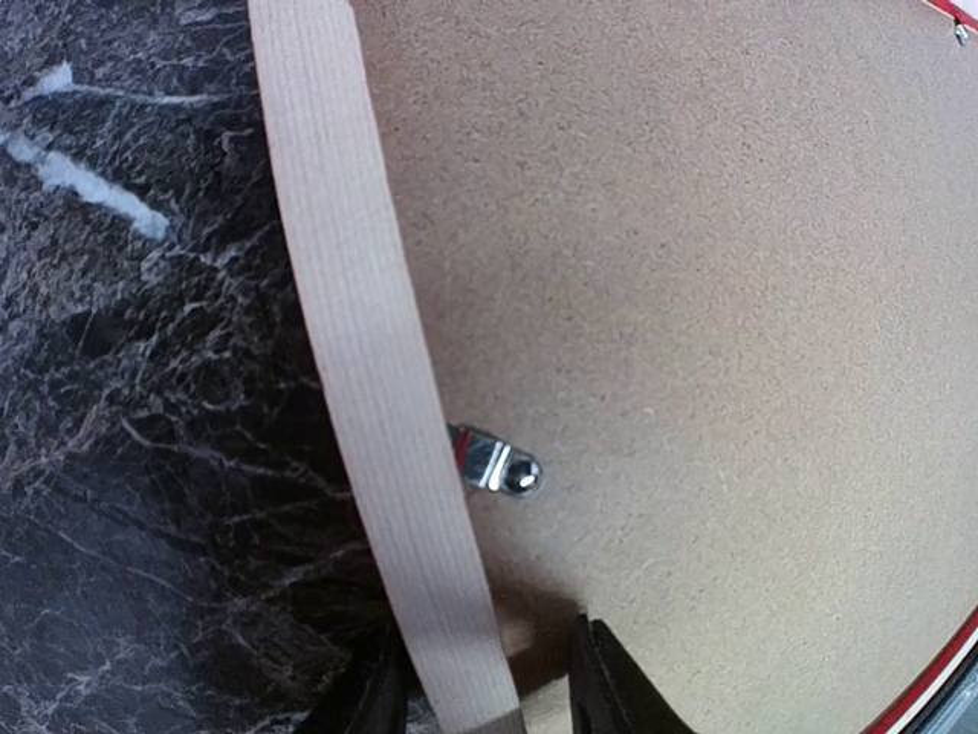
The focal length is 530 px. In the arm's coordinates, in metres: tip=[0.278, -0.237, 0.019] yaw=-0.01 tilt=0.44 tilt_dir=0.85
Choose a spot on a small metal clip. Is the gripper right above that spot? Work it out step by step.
Small metal clip: at (491, 462)
Going straight down, the gripper lands at: (488, 646)
Offset right in the image ~ 0.000 m
Offset up in the image ~ 0.039 m
Image right, in the arm's axes = (cos(yaw), sin(yaw)) = (cos(-0.01), sin(-0.01)) = (1.000, -0.010)
Image up, in the arm's axes = (-sin(yaw), cos(yaw)) = (0.010, 1.000)
Move = offset right * image right + offset up * image up = 0.000 * (1.000, -0.010) + 0.039 * (0.010, 1.000) = (0.000, 0.039) m
Target = tip + move = (0.278, -0.237) + (0.000, 0.039) = (0.278, -0.198) m
Distance to move = sqrt(0.000**2 + 0.039**2) = 0.039 m
Lined up (within 0.02 m)? 0.039 >= 0.02, so no
